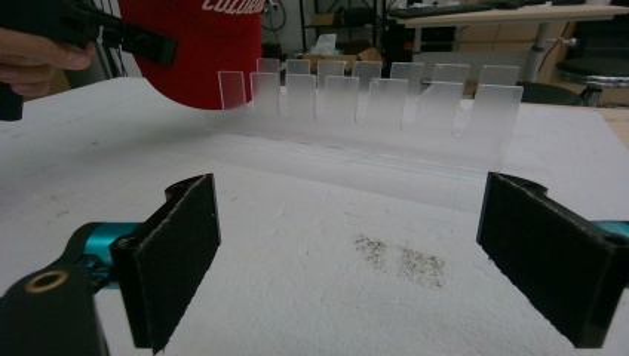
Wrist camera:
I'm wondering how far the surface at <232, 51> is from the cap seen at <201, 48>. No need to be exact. about 3 cm
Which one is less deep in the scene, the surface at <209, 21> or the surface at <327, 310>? the surface at <327, 310>
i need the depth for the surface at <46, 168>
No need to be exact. about 31 cm
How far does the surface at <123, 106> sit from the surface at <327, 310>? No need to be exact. about 46 cm
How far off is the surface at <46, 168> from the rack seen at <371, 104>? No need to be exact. about 31 cm
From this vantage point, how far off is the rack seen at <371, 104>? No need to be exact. about 26 cm
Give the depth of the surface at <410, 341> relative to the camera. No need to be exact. about 14 cm
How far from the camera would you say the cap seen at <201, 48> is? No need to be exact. about 29 cm
